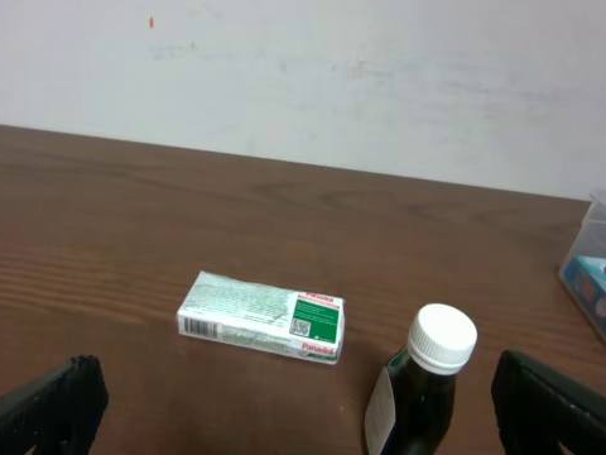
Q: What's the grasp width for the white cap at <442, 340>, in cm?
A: 2.9 cm
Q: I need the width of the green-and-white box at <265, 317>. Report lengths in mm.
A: 48 mm
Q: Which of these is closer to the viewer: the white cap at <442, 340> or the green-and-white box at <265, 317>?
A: The white cap
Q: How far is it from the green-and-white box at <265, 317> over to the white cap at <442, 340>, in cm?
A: 14.4 cm
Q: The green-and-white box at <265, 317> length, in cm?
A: 12.1 cm
